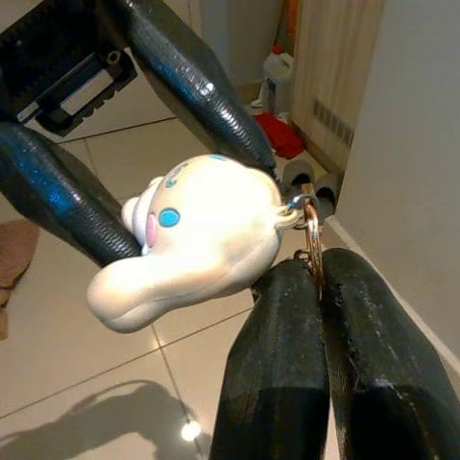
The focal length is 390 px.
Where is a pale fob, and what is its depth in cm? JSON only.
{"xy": [206, 221], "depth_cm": 8.6}
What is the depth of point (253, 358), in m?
0.062
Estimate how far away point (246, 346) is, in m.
0.067
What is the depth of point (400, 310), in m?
0.071
